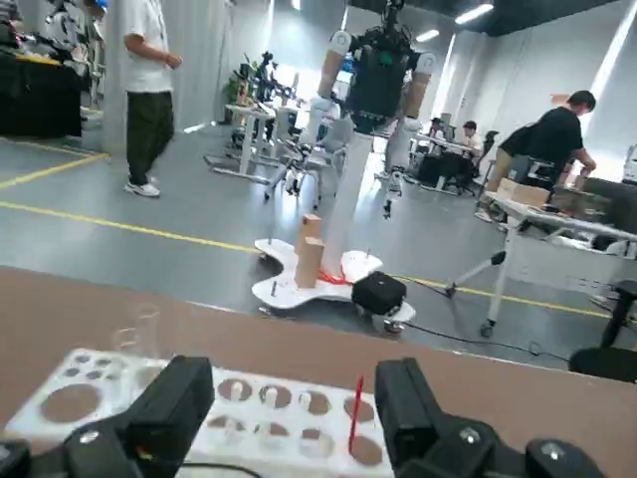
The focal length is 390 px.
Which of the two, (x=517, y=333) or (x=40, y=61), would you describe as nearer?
(x=517, y=333)

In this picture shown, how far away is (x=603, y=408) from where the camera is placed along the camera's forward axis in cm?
50.7

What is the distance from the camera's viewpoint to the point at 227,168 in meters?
4.638

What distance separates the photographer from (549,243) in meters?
2.141

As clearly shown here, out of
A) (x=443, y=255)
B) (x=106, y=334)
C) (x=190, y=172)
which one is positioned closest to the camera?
(x=106, y=334)

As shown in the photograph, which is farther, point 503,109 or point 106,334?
point 503,109

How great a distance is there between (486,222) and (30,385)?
5.326m

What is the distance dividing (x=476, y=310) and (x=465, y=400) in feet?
7.259

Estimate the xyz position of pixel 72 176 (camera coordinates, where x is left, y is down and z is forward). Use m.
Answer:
(2.059, -0.548, 3.152)

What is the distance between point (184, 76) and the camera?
5799 millimetres

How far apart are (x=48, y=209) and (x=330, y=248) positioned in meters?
1.884

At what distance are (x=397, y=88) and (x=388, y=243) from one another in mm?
1742

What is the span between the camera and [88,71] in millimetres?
5662

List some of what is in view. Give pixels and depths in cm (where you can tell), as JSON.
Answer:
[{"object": "white plastic test-tube rack", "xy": [250, 399], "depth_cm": 25.9}, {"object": "thin red rod", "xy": [355, 412]}]

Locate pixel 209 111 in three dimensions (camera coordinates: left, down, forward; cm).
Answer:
(214.3, -252.5, 733.8)

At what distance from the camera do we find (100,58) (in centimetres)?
572.8

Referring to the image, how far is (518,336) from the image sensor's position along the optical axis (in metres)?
2.291

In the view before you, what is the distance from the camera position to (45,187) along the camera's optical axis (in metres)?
2.818
